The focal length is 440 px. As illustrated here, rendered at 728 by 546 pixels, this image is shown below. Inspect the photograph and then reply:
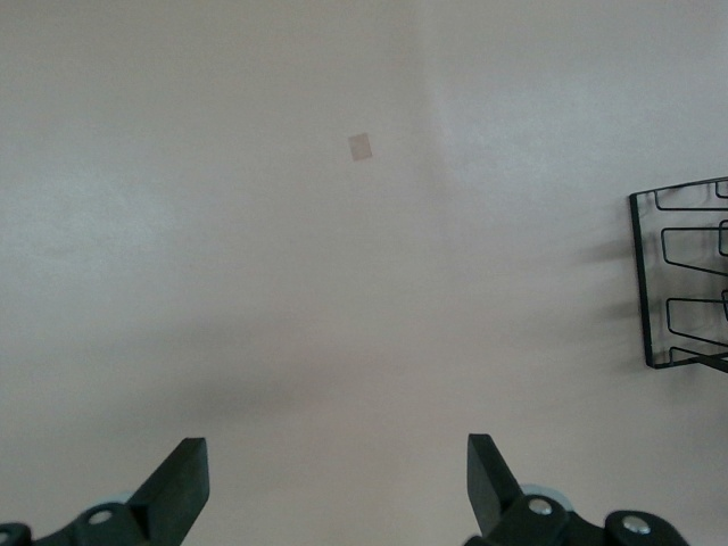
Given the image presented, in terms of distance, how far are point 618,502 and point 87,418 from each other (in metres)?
0.704

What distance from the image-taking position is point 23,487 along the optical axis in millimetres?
564

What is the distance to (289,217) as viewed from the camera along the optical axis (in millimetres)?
537

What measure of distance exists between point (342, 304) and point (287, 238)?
0.106m

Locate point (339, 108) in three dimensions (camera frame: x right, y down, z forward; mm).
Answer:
(-33, -202, 524)

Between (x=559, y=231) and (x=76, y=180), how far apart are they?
1.939 feet

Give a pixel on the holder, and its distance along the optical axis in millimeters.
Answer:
(684,274), 554 millimeters

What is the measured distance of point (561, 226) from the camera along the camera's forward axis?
0.545 meters

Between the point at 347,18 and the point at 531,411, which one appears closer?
the point at 347,18

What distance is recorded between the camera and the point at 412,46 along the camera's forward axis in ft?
1.702

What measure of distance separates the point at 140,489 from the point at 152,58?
1.775 feet

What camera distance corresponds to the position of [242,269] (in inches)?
21.33

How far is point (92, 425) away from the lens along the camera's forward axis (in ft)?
1.830

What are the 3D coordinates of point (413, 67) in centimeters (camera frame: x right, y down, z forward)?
(5.5, -25.0, 52.1)

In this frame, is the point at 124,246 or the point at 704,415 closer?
the point at 124,246

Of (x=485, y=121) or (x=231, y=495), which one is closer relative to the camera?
(x=485, y=121)

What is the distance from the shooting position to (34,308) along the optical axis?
21.28 inches

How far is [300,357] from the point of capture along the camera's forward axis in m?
0.555
